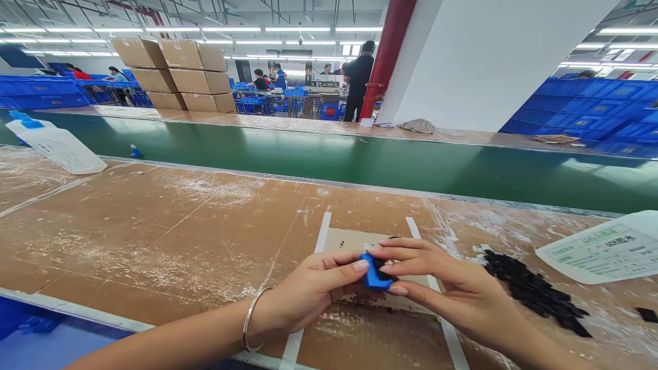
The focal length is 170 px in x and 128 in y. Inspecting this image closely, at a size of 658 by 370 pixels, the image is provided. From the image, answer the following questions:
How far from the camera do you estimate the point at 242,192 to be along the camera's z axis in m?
0.414

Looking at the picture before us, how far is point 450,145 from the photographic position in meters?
1.241

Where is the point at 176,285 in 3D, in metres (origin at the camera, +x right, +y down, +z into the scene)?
(-0.219, 0.192, 0.216)

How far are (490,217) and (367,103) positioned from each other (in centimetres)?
189.0

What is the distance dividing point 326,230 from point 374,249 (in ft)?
0.548

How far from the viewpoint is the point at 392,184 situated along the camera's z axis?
4.997 ft

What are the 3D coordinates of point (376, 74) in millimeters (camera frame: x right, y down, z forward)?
(418, -1331, 1613)

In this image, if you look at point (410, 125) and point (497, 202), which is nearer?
point (497, 202)

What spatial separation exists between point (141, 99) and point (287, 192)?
7436 millimetres

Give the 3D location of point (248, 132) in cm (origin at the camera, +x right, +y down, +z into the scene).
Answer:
(-105.9, -91.1, 213.7)

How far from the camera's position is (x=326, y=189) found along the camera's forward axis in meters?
0.458

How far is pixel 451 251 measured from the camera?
0.327 meters

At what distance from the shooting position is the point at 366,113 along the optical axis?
193.0 centimetres

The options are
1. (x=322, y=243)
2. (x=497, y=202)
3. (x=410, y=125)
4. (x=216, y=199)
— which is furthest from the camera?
(x=410, y=125)

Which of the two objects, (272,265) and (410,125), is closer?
(272,265)

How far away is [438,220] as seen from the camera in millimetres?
395

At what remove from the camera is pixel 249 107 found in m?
3.848

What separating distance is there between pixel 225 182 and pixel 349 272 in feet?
1.453

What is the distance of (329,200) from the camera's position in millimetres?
418

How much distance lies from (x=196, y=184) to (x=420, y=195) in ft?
2.011

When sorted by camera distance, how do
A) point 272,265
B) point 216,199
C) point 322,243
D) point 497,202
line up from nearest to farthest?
point 272,265, point 322,243, point 216,199, point 497,202

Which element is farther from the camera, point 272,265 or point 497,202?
point 497,202

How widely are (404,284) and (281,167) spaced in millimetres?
1916
